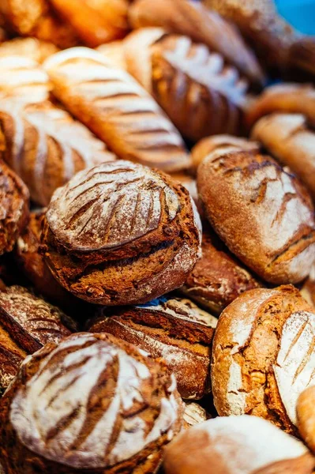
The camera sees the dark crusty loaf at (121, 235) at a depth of 826 mm.
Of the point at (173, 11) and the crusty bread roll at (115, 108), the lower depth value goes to the crusty bread roll at (115, 108).
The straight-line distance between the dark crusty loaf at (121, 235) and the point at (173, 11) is 587 mm.
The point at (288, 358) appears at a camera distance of 827 mm.
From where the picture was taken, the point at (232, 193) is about 930 mm away.
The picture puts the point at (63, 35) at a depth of 1231 mm.
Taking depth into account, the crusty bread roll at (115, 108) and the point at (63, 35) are 263 mm apart.
